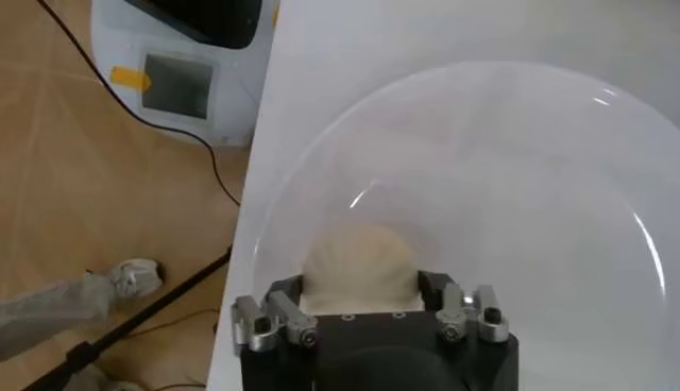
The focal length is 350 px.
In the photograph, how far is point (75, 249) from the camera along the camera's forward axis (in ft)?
3.357

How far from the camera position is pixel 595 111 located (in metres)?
0.225

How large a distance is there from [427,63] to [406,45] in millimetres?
21

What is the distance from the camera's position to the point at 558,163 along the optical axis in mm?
235

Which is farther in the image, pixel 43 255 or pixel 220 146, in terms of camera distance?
pixel 43 255

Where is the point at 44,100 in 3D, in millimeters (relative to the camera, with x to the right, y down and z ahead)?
(-895, -304, 1036)

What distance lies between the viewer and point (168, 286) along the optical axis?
0.998 metres

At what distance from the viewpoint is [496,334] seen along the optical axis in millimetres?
143

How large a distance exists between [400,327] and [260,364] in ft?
0.196

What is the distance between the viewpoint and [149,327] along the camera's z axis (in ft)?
3.334

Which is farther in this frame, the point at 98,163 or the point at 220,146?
the point at 98,163

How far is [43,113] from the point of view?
1036mm

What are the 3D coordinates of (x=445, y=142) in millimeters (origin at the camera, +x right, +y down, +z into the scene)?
(70, -40, 238)

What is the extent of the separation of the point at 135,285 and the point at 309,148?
91.3cm

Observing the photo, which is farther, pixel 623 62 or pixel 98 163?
pixel 98 163

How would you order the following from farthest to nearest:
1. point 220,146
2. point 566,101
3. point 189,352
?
point 189,352 → point 220,146 → point 566,101

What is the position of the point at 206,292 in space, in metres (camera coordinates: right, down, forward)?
(-0.392, 0.261, 1.003)

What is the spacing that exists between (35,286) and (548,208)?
52.89 inches

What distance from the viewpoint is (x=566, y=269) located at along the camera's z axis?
0.238m

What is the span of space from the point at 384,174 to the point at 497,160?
7.8 centimetres

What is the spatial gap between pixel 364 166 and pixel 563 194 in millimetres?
137

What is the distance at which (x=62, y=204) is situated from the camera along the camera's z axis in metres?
1.028

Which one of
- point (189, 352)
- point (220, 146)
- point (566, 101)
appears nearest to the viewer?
point (566, 101)
